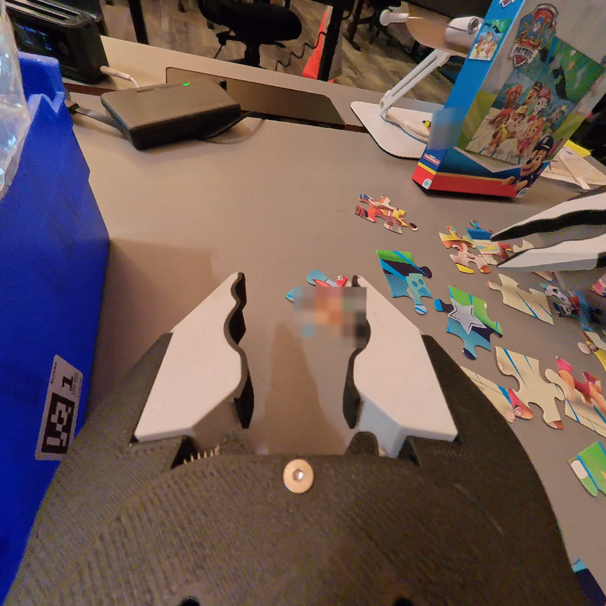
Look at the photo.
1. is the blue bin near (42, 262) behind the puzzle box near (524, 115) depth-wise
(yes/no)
no
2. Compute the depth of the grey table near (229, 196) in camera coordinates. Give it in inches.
9.9
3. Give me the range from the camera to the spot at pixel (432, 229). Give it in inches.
12.0
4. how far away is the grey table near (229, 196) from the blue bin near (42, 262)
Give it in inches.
7.0
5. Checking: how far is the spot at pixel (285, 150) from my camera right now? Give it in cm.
32.1
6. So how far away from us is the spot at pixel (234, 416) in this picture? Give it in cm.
6.9
